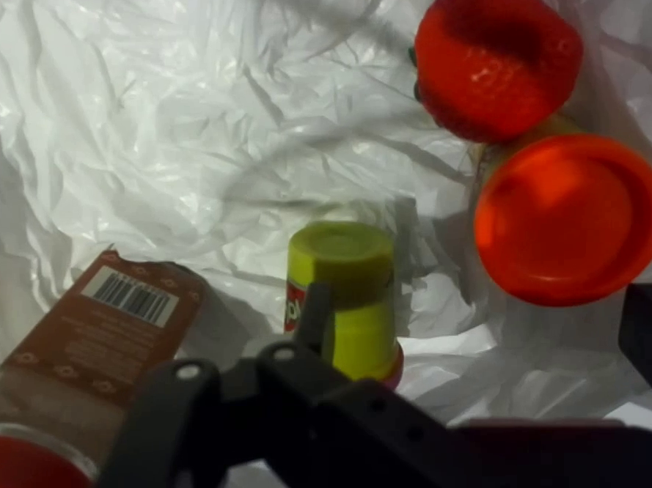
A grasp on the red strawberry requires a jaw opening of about 44 millimeters.
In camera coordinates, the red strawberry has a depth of 138 millimeters.
